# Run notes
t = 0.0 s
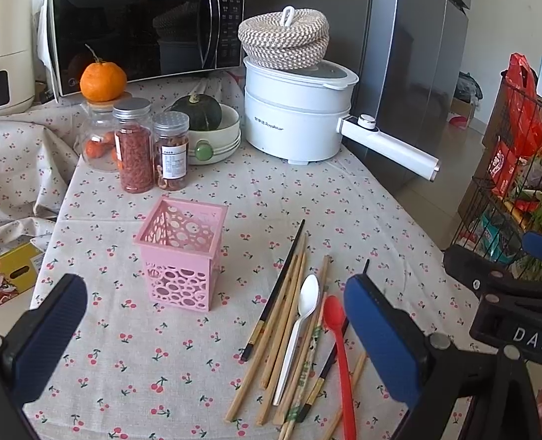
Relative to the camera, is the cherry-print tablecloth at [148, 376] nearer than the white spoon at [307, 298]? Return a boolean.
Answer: true
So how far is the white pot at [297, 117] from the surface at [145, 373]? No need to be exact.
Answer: Somewhere around 18 inches.
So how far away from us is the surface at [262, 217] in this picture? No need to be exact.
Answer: Somewhere near 19 inches.
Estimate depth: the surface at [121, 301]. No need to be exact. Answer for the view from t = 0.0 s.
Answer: Approximately 12 inches.
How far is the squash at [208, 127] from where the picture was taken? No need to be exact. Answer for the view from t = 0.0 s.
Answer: About 21 inches from the camera.
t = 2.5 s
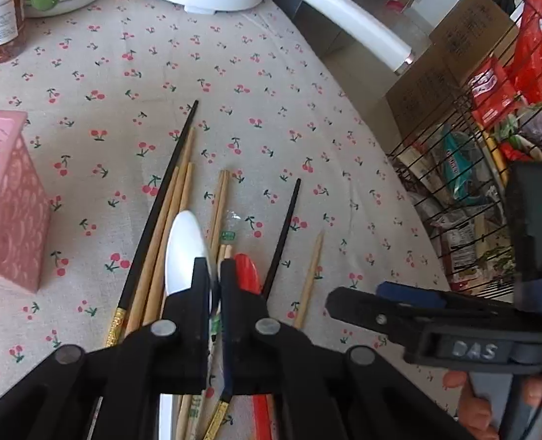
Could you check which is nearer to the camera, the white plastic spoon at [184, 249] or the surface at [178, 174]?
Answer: The white plastic spoon at [184, 249], by the look of it.
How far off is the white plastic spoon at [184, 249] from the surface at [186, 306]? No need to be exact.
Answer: About 3 inches, straight-line.
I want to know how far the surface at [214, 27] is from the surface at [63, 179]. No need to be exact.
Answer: About 11 inches apart.
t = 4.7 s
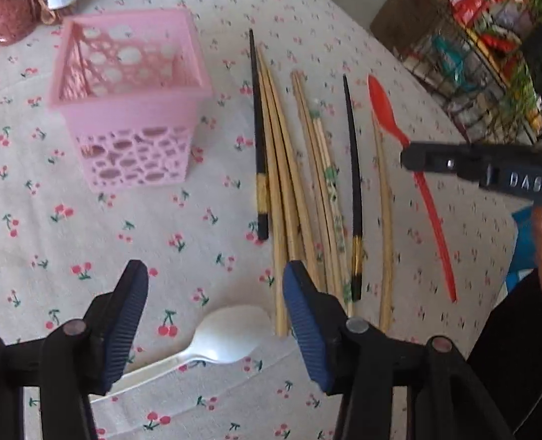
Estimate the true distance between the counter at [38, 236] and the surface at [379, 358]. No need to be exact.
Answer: roughly 8 inches
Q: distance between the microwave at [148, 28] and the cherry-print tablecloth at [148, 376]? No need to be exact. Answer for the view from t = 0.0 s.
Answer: 24 inches or so.
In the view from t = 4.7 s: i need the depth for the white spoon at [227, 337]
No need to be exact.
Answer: 7 inches or so.
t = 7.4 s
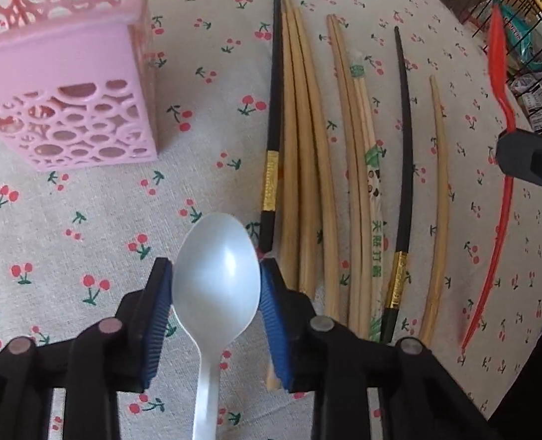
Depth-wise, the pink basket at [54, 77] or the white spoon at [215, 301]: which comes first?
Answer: Closer: the pink basket
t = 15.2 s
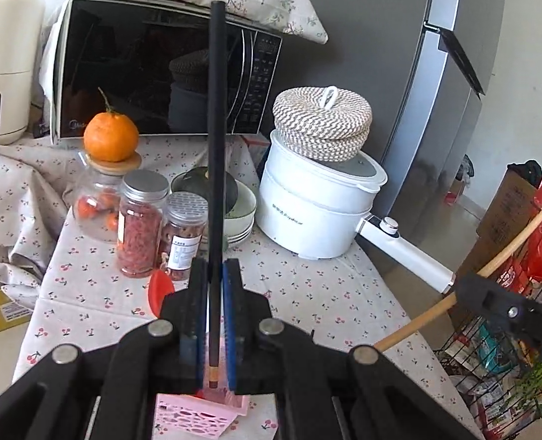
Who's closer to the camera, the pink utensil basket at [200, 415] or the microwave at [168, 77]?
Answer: Closer: the pink utensil basket
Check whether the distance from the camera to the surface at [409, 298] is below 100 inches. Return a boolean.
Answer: true
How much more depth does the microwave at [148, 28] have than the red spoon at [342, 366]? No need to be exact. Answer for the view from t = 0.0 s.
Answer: by 8 inches
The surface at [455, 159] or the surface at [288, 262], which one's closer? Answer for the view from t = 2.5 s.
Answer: Should be the surface at [288, 262].
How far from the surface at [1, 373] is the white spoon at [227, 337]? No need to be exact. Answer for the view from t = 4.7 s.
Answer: ~6 inches
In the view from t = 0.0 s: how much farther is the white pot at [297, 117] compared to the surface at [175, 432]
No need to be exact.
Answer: Looks like 12 inches.
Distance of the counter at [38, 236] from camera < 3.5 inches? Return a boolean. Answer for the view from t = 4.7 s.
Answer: false
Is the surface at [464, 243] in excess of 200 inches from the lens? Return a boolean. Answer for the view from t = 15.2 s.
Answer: false
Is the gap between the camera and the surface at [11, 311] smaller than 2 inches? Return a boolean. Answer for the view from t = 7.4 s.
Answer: false
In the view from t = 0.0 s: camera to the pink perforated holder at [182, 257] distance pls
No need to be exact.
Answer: That's 11 inches.
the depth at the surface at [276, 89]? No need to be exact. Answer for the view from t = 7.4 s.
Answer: I'd say 7 inches.
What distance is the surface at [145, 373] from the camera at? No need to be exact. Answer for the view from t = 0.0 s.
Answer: Maybe 10 inches.
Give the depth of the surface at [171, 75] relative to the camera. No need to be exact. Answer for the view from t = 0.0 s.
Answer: Its depth is about 24 inches.
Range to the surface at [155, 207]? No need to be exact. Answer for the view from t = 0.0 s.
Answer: It's about 12 inches away.
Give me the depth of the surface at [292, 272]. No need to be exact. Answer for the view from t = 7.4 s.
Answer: The surface at [292, 272] sits about 6 inches away.
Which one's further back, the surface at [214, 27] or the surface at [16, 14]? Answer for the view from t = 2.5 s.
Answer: The more distant is the surface at [214, 27].
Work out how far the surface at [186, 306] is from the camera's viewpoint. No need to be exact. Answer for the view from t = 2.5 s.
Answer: Estimated at 3 inches.
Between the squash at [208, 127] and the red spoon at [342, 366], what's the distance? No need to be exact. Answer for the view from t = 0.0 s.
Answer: Around 17 inches.
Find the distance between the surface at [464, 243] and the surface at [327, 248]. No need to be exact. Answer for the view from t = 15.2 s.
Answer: About 69 inches, straight-line.
